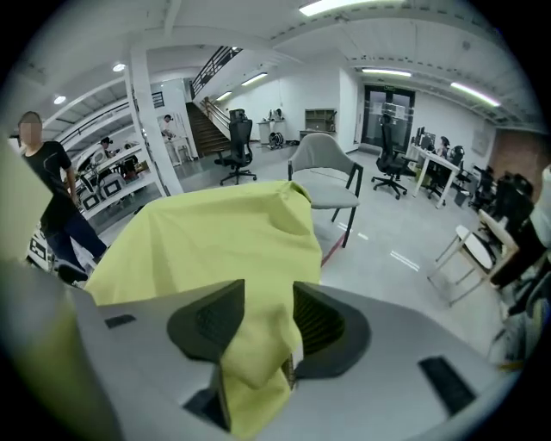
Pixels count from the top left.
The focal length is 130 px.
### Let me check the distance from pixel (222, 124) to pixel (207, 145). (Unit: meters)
The distance is about 1.203m.

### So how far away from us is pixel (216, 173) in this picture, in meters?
Around 2.338m.

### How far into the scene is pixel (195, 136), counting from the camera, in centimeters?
Depth: 308.7cm.

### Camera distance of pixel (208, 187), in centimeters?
It's about 228.0cm away.

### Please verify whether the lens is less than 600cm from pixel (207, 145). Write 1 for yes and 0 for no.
1

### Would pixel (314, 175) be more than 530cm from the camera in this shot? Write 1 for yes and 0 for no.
0

